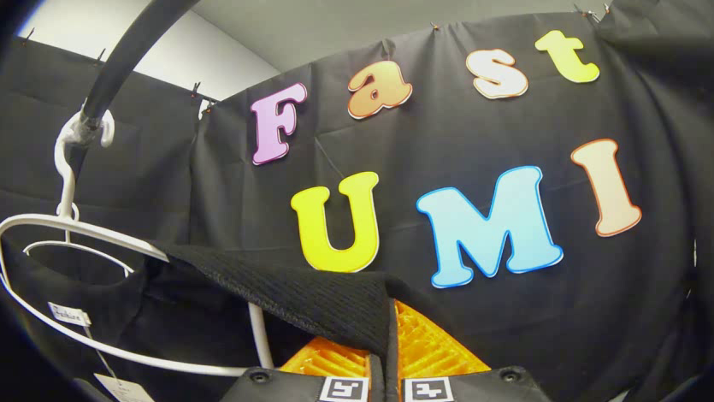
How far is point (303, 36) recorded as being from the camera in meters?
2.14

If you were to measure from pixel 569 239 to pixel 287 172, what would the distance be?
88.8 centimetres

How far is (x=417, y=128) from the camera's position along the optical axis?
770mm

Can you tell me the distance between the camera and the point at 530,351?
1.640ft

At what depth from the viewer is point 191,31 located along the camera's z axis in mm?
1653

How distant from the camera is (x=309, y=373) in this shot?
78mm

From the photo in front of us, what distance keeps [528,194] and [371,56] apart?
79.1cm

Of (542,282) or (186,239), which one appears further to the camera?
(186,239)

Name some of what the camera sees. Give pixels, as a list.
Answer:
- hanger (107, 234)

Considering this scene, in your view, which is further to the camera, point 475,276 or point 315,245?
point 315,245

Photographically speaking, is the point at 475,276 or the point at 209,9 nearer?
the point at 475,276

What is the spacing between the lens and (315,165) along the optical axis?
871 millimetres

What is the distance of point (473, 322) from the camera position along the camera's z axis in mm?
583

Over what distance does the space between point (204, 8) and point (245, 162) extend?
2.16 meters

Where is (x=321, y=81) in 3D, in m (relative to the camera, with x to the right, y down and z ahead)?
(-0.146, -0.520, 0.962)

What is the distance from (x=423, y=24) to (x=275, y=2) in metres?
1.37

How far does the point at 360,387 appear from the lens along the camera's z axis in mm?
65

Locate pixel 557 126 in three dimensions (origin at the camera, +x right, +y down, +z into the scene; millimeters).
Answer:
(572, -237, 599)
